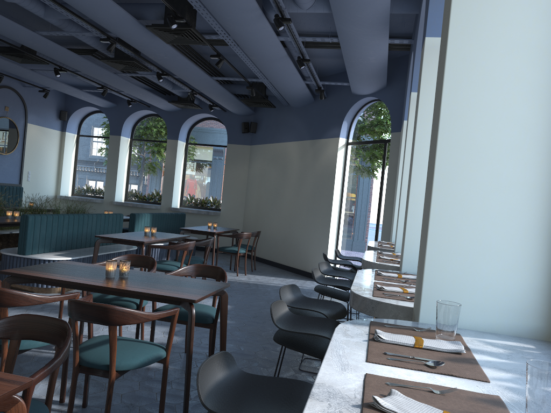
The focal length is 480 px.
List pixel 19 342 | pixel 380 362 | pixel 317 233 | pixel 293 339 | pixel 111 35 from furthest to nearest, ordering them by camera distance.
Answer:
pixel 317 233 > pixel 111 35 > pixel 293 339 > pixel 19 342 > pixel 380 362

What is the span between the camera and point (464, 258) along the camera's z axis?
1834 mm

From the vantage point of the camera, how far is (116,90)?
11055mm

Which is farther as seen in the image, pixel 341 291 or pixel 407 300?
pixel 341 291

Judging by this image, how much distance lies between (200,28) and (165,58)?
2.31 feet

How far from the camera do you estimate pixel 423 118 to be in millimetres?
3396

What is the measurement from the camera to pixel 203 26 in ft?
23.4

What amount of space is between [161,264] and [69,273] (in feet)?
8.70

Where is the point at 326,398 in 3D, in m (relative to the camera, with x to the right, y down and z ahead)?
(0.11, 0.42, 1.04)

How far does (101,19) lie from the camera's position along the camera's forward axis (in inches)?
226

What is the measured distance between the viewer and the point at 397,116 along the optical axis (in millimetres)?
7563

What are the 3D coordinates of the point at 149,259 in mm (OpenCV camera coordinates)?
(-1158, 488, 4398)

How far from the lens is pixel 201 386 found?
154 centimetres

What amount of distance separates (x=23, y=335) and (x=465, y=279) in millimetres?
1928

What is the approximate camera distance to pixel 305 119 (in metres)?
9.67

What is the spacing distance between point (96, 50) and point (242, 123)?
3.83 m

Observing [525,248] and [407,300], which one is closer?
[525,248]

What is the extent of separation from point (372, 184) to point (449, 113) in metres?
6.47

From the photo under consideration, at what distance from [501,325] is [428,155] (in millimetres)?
1798

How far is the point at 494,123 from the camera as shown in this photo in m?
1.81

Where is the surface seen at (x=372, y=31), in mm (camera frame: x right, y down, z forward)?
(1078, -1943, 5295)

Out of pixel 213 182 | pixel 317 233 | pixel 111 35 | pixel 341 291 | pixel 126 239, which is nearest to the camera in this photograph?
pixel 341 291

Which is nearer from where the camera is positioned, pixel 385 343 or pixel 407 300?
pixel 385 343
